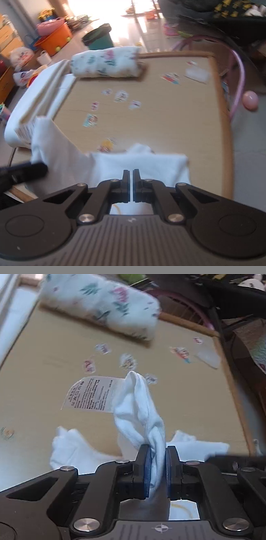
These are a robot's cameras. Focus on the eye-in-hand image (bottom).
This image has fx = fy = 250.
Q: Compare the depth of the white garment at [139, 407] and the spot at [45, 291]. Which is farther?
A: spot at [45, 291]
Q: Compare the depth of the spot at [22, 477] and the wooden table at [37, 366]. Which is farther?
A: wooden table at [37, 366]
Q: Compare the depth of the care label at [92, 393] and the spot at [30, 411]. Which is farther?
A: care label at [92, 393]
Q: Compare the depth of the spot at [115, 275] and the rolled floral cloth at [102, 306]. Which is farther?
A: spot at [115, 275]
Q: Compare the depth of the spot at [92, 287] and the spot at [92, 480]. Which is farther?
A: spot at [92, 287]
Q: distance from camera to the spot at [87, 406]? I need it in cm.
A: 28.2
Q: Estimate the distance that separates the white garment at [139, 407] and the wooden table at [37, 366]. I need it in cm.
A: 17.5
